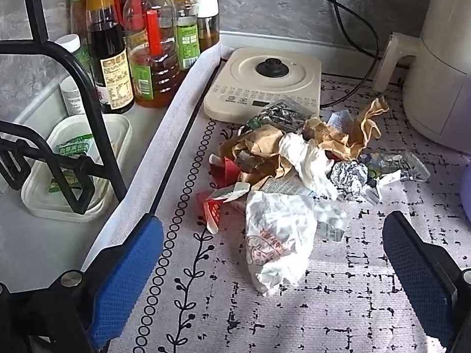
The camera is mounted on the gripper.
How far is the white tissue seen at x=309, y=159 from me, looking through this camera in mm?

343

Whats the length of the white tissue seen at x=309, y=159
Measure in mm.

89

